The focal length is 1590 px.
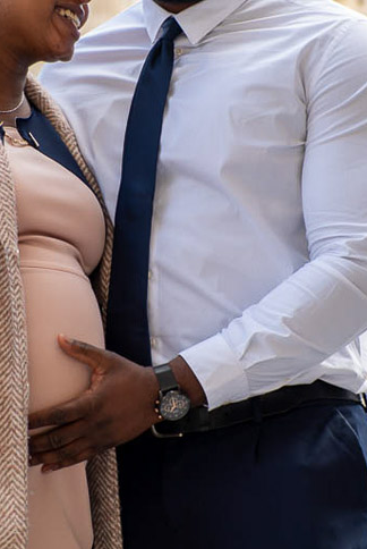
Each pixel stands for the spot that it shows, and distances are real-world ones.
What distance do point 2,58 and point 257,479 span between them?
0.94m

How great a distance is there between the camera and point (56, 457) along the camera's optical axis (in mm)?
2842

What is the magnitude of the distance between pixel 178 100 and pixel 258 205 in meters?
0.29

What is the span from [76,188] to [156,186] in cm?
19

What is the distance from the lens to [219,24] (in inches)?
130

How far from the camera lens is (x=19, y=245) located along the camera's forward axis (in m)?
2.91

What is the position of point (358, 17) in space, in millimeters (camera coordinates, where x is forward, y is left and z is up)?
(3166, -346, 508)

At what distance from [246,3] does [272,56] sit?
213mm

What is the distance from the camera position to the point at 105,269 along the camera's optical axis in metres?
3.17

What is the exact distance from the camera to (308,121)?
310 centimetres

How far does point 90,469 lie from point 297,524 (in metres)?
0.40

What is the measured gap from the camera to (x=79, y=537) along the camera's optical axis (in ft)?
9.57

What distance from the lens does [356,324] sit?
300 cm

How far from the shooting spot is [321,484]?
300 cm

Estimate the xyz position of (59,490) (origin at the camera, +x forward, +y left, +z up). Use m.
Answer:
(2.89, 0.22, -0.39)

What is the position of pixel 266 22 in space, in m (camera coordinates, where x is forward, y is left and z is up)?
(3.26, -0.17, 0.52)

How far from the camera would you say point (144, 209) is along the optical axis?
314 cm

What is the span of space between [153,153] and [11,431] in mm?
696
